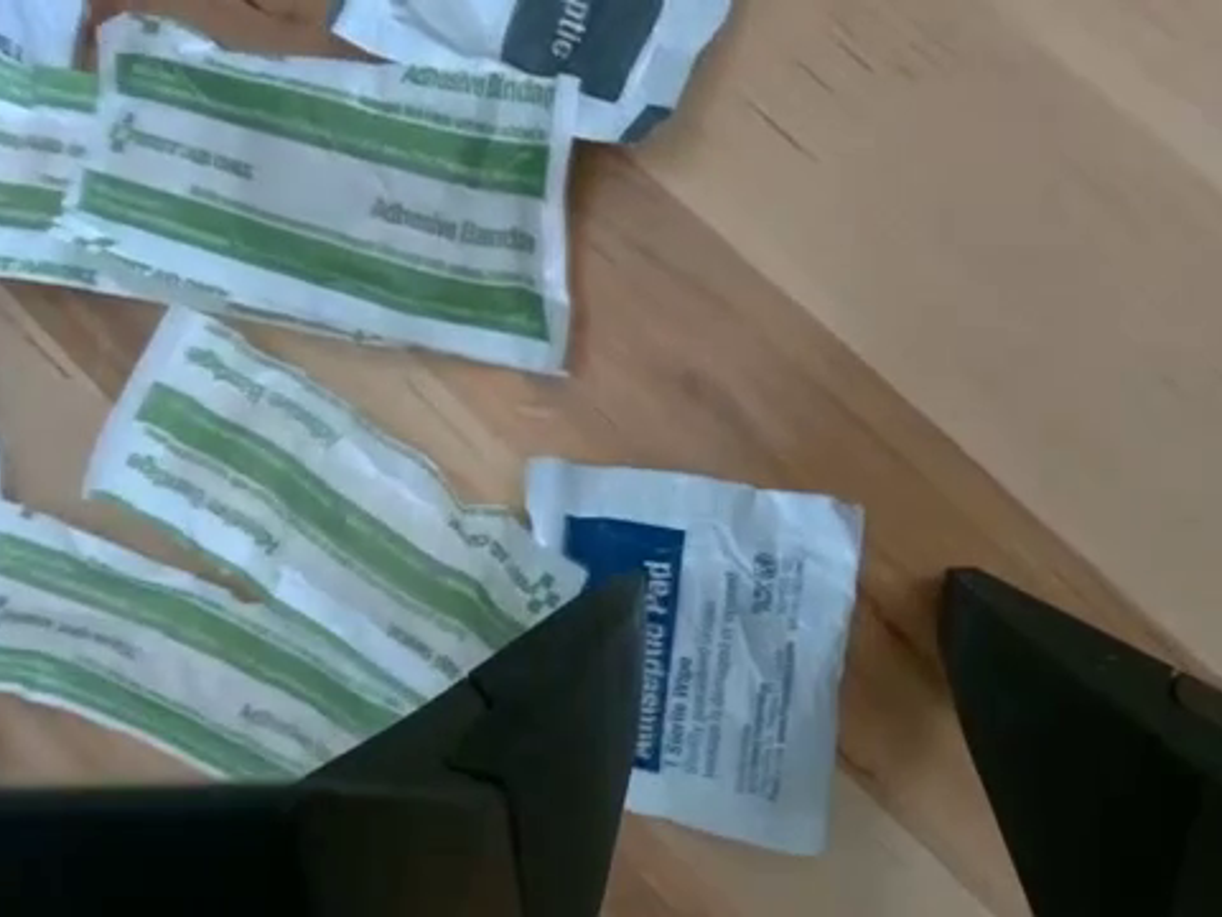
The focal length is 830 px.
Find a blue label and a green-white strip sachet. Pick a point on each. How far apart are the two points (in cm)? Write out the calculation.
Blue label: at (614, 546), depth ≈ 11.8 cm
Green-white strip sachet: at (337, 187), depth ≈ 12.0 cm
Difference across the image ≈ 6.7 cm
Depth difference = 12.0 - 11.8 = 0.2 cm
Straight-line distance = sqrt(difference across the image^2 + depth difference^2) = sqrt(6.7^2 + 0.2^2) = 6.7 cm
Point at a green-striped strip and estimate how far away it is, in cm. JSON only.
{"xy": [484, 164], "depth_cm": 11.5}
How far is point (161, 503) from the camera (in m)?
0.135
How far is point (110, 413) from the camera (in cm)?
13.8
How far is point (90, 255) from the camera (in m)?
0.132
